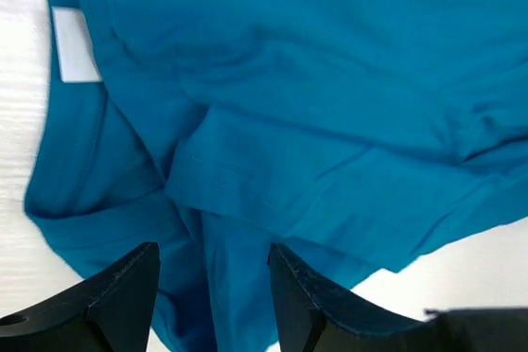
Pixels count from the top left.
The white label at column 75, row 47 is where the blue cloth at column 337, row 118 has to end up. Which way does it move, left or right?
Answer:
left
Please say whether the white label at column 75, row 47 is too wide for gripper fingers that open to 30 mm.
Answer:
no
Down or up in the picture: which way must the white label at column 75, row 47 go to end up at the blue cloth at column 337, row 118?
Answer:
down
